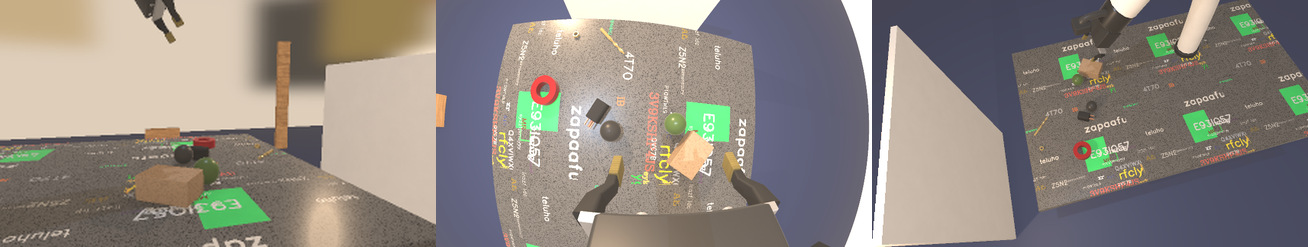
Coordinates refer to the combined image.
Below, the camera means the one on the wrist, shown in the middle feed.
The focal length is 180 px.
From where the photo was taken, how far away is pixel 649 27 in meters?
0.365

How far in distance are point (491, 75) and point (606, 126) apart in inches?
50.54

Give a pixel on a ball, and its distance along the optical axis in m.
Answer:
[675,123], 0.322 m

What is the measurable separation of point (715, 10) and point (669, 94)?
1233 millimetres

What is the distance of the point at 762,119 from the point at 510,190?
1.458 metres

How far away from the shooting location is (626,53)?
13.98 inches

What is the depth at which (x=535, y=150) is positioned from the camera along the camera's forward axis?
1.048 ft

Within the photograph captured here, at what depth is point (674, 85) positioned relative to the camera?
36.8 centimetres

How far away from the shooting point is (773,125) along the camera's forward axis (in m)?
1.212

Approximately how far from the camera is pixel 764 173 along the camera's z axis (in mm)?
1187

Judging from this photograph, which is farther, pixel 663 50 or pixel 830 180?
pixel 830 180

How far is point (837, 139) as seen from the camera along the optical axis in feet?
4.624

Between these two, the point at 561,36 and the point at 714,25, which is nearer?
the point at 561,36

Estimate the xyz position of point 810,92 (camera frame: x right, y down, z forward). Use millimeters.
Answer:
(1562, -305, 1319)

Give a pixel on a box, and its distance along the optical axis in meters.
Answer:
[690,154], 0.332 meters

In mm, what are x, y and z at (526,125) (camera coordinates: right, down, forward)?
(-270, 4, 318)

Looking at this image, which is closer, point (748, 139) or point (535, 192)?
point (535, 192)

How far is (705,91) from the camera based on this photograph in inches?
14.92

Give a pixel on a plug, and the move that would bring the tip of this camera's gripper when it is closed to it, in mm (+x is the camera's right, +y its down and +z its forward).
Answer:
(596, 112), offset (-117, -45, 199)

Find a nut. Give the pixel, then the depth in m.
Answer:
(575, 33), 0.337 m

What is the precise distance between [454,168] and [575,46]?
1.643m
